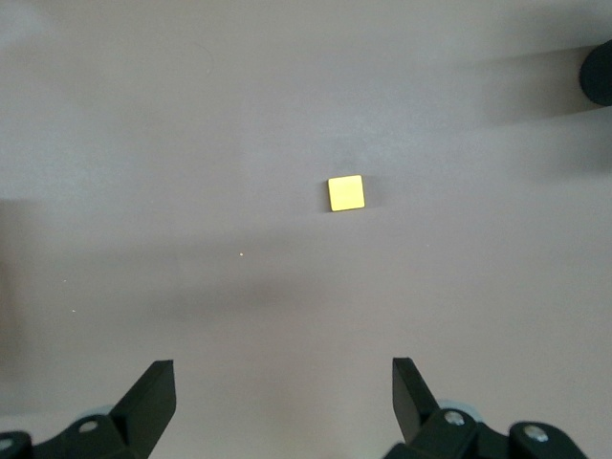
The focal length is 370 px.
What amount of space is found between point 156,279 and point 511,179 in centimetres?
61.3

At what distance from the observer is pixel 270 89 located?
0.584 metres

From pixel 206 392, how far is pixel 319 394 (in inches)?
8.04

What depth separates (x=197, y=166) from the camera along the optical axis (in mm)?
604

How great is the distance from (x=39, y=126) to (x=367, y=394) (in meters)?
0.715

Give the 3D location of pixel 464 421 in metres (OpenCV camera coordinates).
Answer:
(0.044, 0.053, 0.102)

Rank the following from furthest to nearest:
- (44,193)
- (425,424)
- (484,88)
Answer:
(44,193)
(484,88)
(425,424)

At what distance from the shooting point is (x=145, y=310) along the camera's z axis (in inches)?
25.25

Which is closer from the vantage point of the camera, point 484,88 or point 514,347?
point 484,88

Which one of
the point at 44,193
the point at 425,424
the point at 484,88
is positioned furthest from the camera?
the point at 44,193

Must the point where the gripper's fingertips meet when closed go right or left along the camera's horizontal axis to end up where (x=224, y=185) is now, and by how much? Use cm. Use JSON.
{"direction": "left", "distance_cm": 12.7}

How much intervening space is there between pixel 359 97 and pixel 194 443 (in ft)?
2.215

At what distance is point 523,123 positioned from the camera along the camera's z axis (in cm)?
58.2

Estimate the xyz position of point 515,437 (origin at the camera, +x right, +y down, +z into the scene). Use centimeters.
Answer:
(5.5, 5.5, 9.7)

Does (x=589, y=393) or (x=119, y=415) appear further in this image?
(x=589, y=393)

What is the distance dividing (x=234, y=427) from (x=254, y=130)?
528 mm

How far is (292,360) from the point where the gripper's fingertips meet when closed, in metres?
0.513

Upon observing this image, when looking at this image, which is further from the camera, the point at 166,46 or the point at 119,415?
the point at 166,46

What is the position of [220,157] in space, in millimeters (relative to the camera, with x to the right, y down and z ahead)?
(-143, -120, 601)

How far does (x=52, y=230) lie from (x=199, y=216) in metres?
0.256

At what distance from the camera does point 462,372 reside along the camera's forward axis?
64.4 cm

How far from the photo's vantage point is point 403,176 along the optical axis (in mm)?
599

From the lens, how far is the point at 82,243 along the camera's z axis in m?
0.626

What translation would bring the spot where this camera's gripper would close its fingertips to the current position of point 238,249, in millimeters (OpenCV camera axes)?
(-106, -29, 459)

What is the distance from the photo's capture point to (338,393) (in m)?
0.655

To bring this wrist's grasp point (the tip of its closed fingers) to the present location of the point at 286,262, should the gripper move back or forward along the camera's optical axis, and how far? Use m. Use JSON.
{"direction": "forward", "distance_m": 0.460}

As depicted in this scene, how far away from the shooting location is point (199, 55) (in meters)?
0.579
